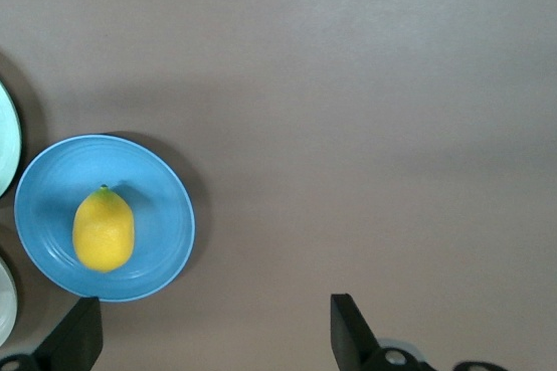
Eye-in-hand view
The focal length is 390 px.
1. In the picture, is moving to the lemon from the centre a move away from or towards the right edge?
away from
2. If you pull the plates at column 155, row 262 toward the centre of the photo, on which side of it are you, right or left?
right
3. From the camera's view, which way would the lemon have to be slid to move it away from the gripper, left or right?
left
